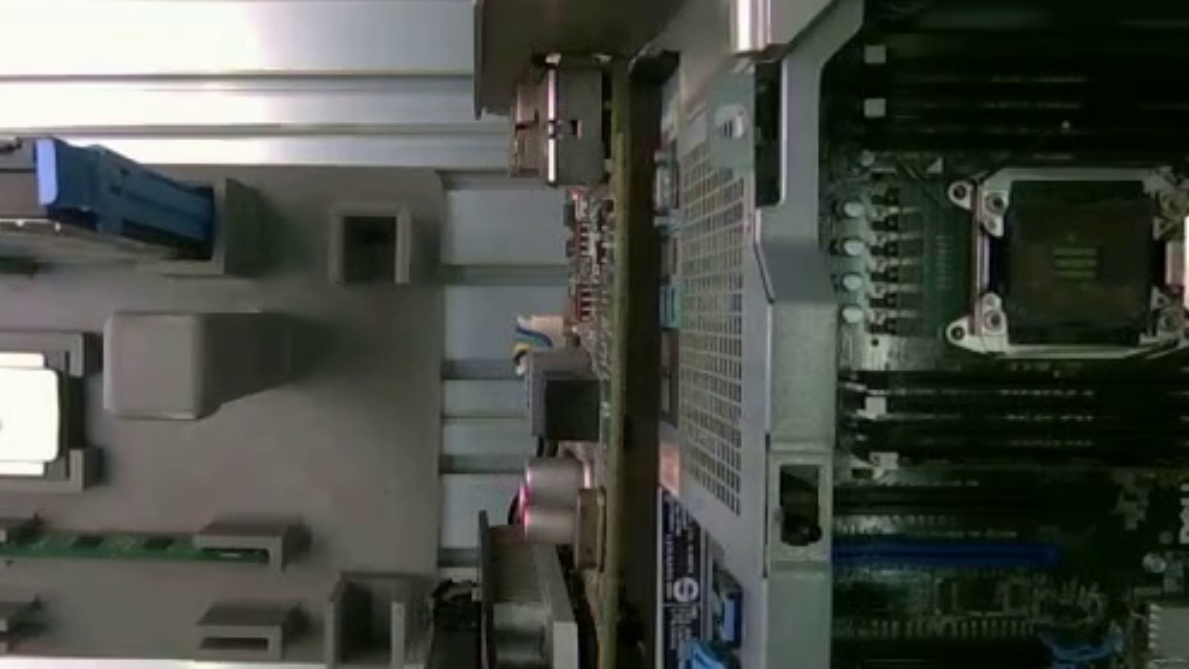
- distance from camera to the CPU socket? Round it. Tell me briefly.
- 37 centimeters or so.
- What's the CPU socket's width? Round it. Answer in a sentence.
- That'd be about 8 centimeters.
